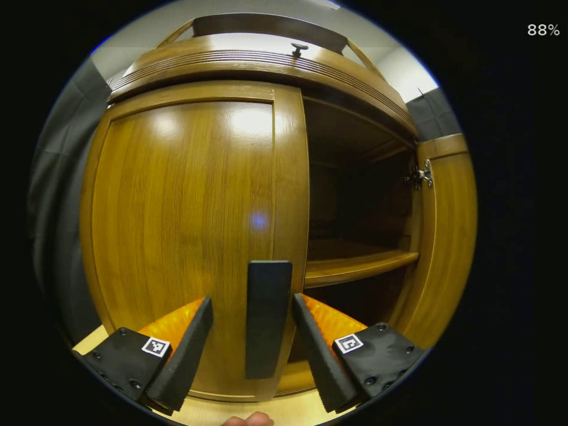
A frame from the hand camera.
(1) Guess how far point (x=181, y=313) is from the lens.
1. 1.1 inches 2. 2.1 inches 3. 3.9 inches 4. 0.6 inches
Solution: 3.
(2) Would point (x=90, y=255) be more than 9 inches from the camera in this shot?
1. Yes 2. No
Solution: 2.
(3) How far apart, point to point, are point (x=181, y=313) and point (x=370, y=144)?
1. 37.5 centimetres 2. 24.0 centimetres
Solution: 1.
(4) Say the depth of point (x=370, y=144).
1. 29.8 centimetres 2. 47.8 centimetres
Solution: 1.
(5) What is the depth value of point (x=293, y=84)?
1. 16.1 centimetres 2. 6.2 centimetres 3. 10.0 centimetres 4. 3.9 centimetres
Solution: 1.
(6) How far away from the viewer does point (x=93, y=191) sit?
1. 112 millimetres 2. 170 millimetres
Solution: 1.
